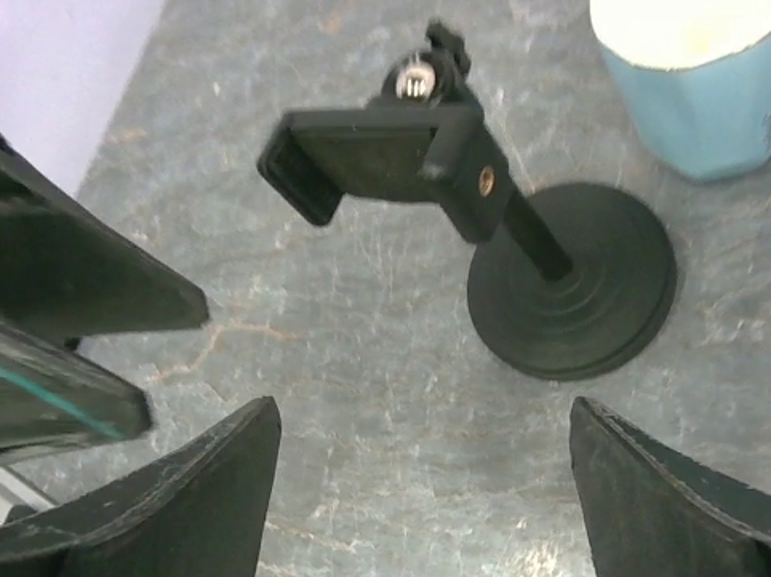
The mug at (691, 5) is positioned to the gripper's right.
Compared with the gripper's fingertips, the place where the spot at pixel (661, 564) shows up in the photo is lower.
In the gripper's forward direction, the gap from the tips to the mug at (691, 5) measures 0.162m.
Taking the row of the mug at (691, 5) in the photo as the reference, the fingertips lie below it.
